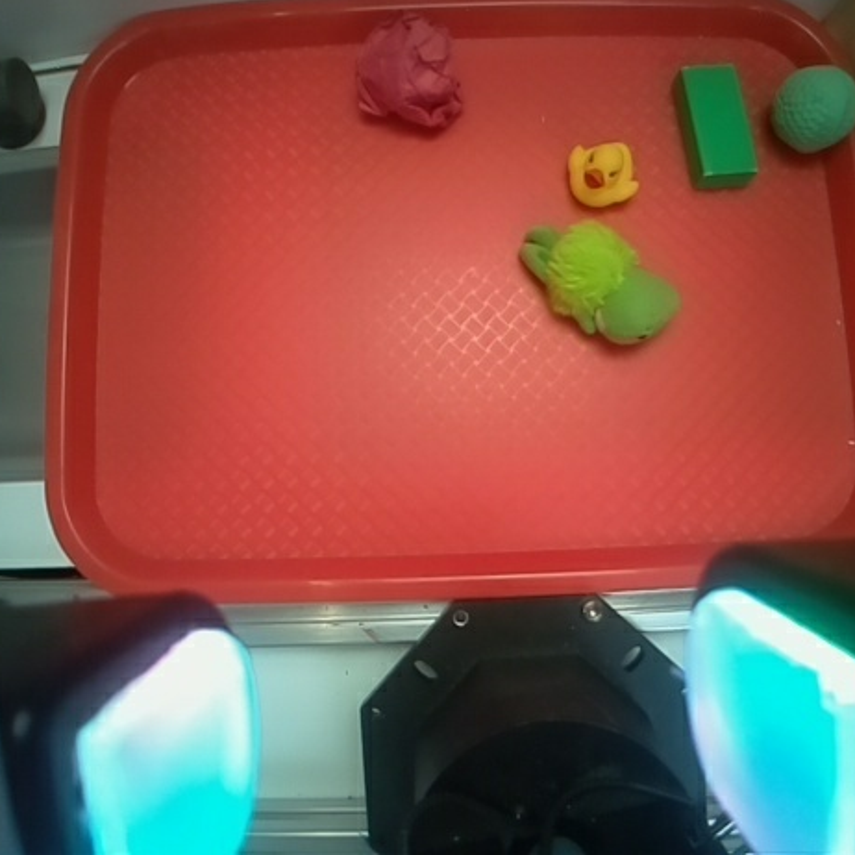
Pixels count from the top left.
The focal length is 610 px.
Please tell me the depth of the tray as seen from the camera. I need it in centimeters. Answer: About 29.8 centimetres.
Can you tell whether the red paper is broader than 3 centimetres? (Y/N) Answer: Y.
